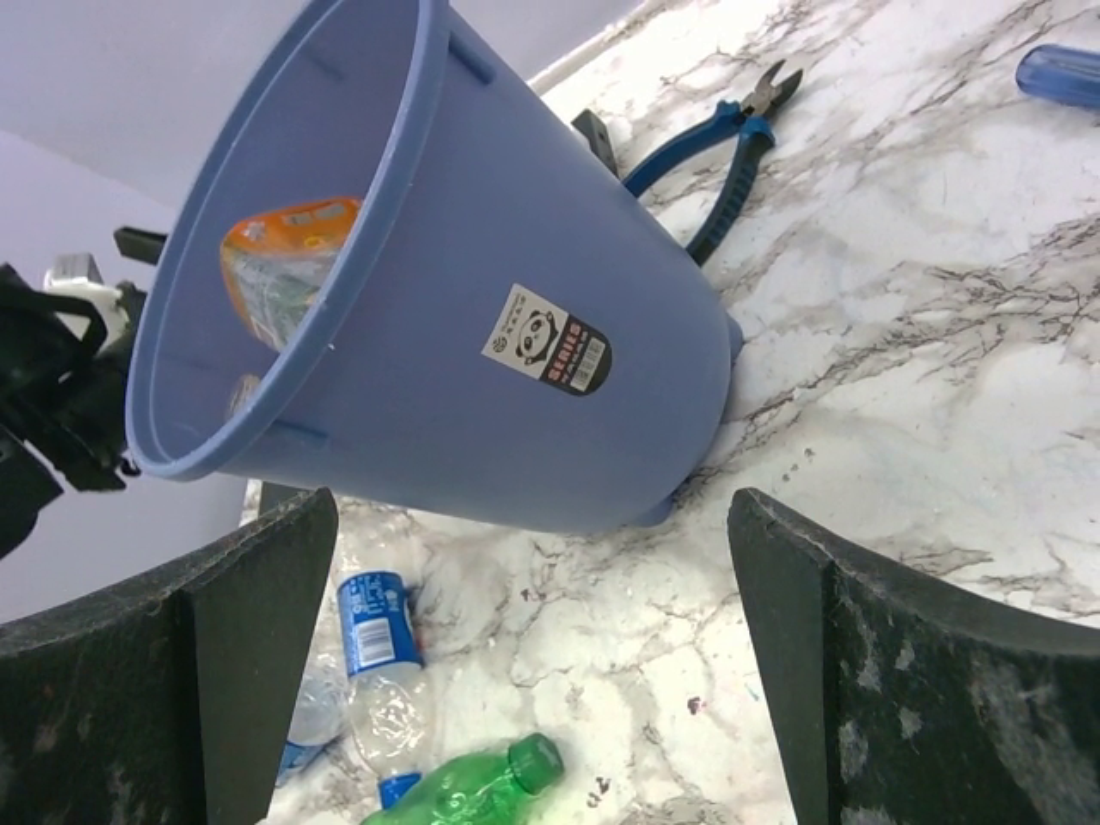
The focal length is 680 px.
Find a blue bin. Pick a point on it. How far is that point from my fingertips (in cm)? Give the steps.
Where the fingertips would meet: pixel (528, 506), depth ≈ 14.9 cm
Blue bin: pixel (509, 356), depth ≈ 26.6 cm
Forward = object depth - fingertip depth = 26.6 - 14.9 = 11.7 cm
Right of the fingertips ≈ -1.2 cm
Down from the fingertips ≈ -4.3 cm
Distance = √(forward² + right² + down²) = √(11.7² + (-1.2)² + (-4.3)²) = 12.5 cm
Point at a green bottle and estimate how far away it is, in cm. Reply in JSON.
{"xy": [490, 786], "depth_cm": 40.9}
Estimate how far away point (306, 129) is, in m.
0.379
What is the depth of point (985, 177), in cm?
35.5
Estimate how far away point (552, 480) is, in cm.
32.8
